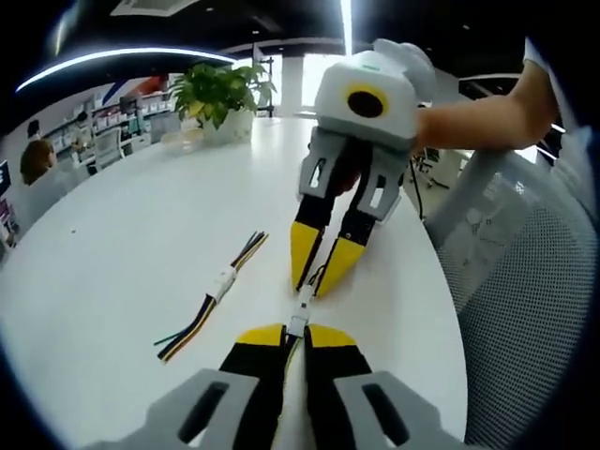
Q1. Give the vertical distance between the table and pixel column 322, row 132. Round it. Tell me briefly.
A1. It's 4 inches up.

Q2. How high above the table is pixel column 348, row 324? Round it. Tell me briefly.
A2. Its height is 0 inches.

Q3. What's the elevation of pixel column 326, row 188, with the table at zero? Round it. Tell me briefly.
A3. It's 3 inches up.

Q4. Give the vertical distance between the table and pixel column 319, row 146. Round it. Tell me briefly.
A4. It's 4 inches up.

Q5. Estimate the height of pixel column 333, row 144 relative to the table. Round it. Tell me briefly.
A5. Its height is 4 inches.

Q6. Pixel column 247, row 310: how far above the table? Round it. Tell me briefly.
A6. It's 0 inches up.

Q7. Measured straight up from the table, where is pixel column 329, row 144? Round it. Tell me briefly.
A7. Its height is 4 inches.

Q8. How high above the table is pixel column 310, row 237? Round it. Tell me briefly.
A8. Its height is 2 inches.

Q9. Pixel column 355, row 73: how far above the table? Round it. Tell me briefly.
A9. Its height is 6 inches.

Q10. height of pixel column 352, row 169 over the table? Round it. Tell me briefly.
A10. Its height is 3 inches.

